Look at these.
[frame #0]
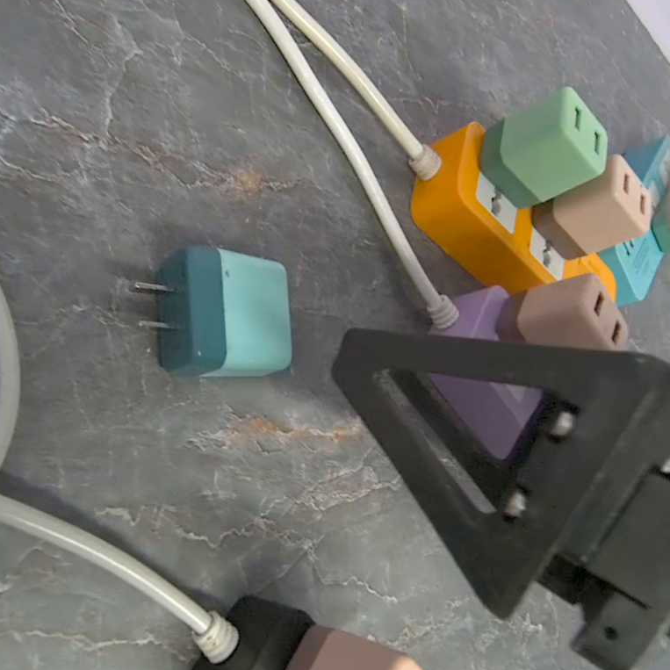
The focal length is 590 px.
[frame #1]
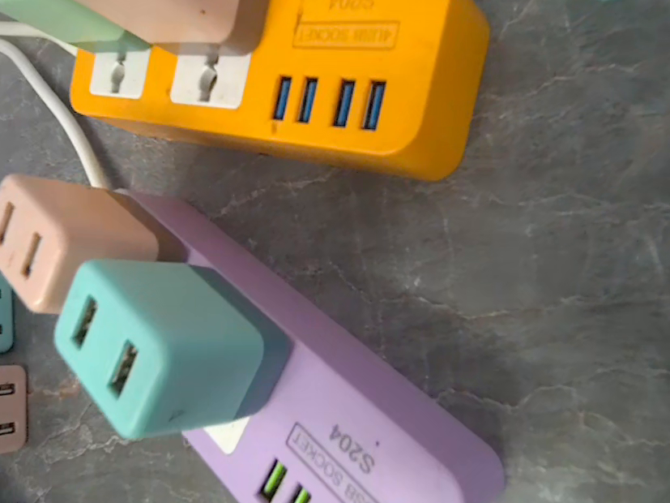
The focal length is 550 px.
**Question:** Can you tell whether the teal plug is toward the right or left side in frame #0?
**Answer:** Left

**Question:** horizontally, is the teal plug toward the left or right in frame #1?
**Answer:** Left

